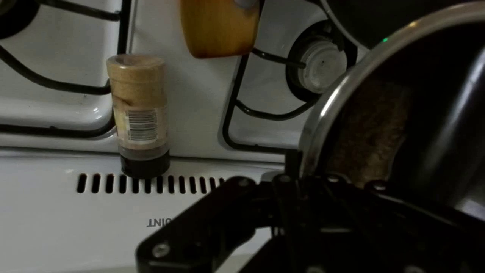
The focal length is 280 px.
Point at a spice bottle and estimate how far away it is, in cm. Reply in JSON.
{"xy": [140, 114], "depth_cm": 21.9}
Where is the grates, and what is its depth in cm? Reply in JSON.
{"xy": [53, 132], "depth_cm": 24.8}
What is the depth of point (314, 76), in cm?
33.1
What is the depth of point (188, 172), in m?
0.291
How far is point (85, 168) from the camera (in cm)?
25.1
